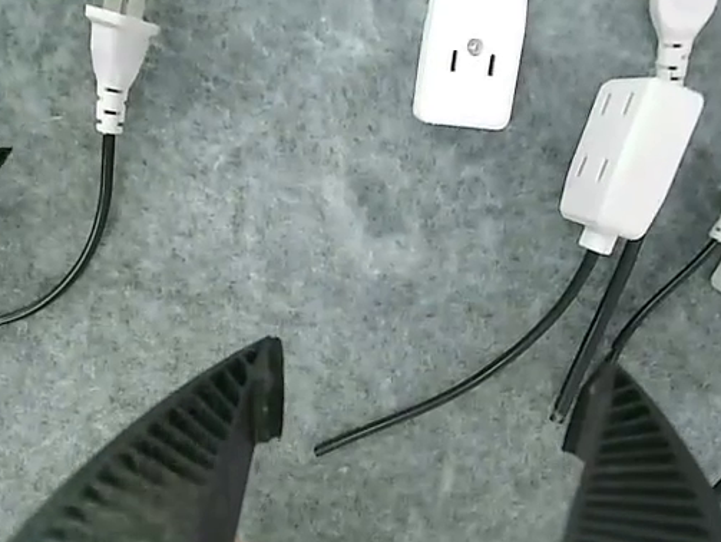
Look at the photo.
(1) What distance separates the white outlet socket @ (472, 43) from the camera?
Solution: 202mm
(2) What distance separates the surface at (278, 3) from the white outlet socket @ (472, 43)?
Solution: 65mm
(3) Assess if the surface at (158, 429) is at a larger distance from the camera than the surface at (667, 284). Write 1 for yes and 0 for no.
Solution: 0
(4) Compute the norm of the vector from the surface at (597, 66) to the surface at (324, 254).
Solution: 114mm
